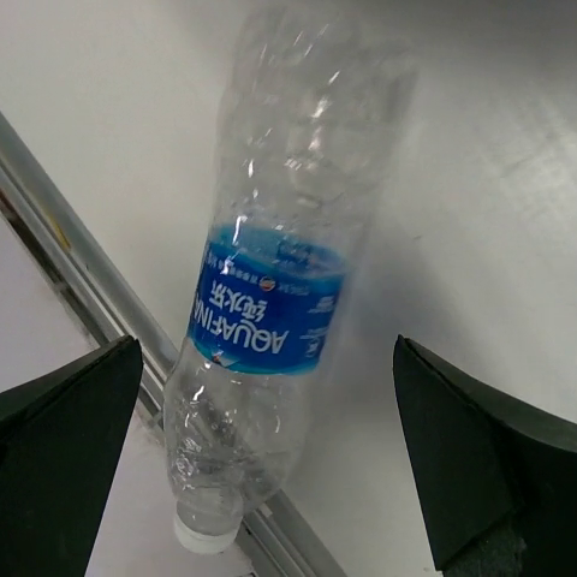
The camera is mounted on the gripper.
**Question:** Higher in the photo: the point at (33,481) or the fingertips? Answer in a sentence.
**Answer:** The fingertips are higher in the photo.

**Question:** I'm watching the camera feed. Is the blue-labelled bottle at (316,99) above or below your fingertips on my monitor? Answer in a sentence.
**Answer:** The blue-labelled bottle at (316,99) appears above the fingertips in the image.

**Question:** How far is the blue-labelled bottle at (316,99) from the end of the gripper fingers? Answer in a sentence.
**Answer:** Distance is 0.110 m.

